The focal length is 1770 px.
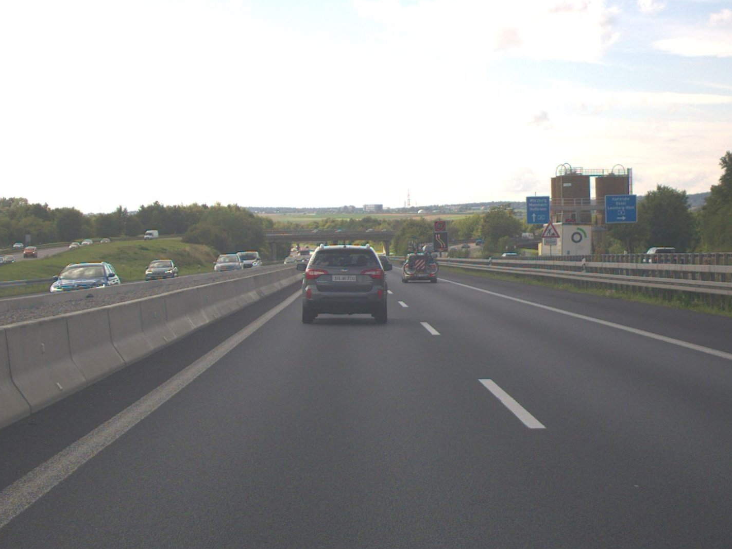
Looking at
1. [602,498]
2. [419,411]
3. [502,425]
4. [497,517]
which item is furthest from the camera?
[419,411]

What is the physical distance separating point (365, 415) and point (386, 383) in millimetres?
4020

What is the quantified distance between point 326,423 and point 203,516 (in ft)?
18.4

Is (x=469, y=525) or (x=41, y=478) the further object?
(x=41, y=478)

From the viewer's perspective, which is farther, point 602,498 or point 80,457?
point 80,457

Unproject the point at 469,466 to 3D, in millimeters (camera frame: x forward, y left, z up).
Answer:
(12726, -746, -1373)

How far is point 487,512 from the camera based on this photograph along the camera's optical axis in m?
10.5

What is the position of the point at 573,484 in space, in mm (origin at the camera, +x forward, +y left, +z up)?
(11660, -1373, -1380)

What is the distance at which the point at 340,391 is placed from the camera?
19.4 m

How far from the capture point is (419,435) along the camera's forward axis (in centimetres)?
1505

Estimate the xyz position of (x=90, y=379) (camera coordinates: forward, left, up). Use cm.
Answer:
(1923, 300, -114)

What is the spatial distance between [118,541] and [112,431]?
224 inches

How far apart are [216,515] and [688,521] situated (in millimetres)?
2723

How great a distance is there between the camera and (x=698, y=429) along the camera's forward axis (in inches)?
601

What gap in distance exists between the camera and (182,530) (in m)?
9.80

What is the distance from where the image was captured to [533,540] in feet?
31.1

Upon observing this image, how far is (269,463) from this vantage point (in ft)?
42.7

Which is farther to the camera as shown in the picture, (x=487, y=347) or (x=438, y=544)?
(x=487, y=347)

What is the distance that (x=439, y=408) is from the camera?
17.3m

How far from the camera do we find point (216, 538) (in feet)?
31.2

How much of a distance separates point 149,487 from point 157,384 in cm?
894

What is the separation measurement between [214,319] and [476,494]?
78.6 feet

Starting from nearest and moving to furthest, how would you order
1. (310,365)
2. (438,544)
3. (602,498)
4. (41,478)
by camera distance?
(438,544) → (602,498) → (41,478) → (310,365)
